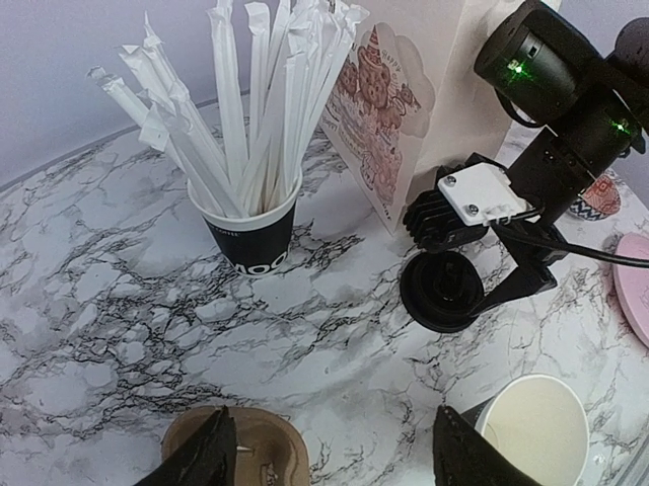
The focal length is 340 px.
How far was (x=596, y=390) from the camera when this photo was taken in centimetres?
27.6

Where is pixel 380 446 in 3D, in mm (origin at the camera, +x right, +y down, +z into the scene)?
(41, 162, 248)

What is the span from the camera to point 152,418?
24.2 centimetres

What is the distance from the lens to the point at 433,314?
0.303 meters

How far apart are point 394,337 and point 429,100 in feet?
0.669

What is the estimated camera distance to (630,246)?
368 millimetres

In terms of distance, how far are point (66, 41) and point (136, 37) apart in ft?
0.338

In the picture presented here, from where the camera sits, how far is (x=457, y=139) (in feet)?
0.876

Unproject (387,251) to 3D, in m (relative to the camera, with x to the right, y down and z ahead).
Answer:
(0.059, 0.002, 0.353)

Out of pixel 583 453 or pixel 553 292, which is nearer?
pixel 583 453

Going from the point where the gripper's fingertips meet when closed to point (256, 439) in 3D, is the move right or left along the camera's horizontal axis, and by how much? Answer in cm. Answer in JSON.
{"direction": "left", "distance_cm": 5.8}

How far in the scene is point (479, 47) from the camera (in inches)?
7.49

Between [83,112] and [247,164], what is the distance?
0.373m

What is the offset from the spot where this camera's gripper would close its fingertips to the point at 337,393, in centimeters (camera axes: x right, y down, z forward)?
(0.4, 6.8, 17.9)

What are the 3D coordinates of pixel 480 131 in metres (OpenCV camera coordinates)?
(0.132, -0.105, 0.271)

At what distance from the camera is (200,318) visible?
11.69 inches

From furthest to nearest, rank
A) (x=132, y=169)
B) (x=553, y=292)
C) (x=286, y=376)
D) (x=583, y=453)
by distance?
(x=132, y=169)
(x=553, y=292)
(x=286, y=376)
(x=583, y=453)

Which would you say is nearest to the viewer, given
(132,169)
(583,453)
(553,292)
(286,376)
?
(583,453)

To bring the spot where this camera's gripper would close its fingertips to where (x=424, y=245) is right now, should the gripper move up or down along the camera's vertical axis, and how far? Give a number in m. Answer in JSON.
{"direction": "up", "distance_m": 0.056}

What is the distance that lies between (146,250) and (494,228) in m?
0.330

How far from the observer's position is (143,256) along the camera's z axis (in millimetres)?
326

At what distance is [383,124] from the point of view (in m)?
0.295

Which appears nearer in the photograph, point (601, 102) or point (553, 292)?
point (601, 102)

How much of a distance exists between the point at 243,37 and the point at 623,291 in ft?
2.094

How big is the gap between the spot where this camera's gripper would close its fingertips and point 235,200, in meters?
0.151

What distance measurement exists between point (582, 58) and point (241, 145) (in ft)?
0.810

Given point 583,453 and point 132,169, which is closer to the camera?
point 583,453
